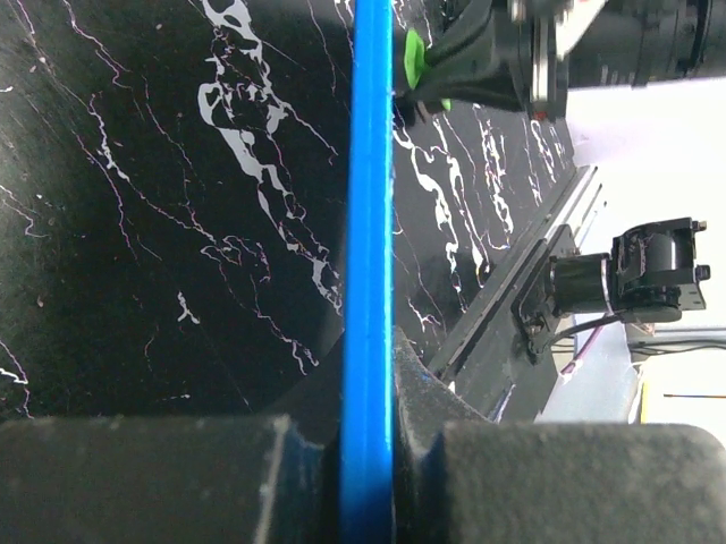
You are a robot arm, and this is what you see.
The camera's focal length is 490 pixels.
The 3D distance between the spot at (177, 58) and the spot at (565, 238) comes to 49 cm.
The 3D distance between the spot at (271, 103) and the spot at (10, 324) comes to 16 cm.
The 3D distance between the spot at (15, 190) and the spot at (427, 144) comes to 27 cm.
The distance from the camera to the spot at (15, 190) is 17 cm.
For the spot at (10, 324) versus the spot at (271, 103), the deeper object is the spot at (271, 103).
From the viewpoint of this photo, the spot at (205, 31) is 24 cm away.
